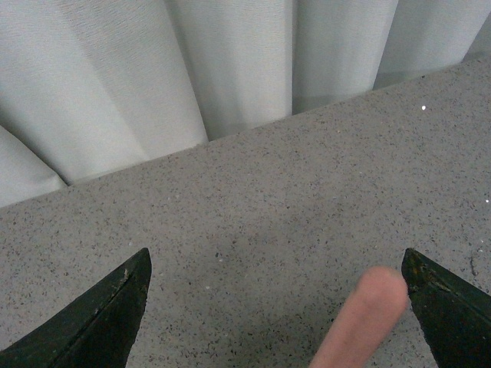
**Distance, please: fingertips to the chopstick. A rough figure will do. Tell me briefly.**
The gap between the jaw tips and the chopstick is about 2 inches.

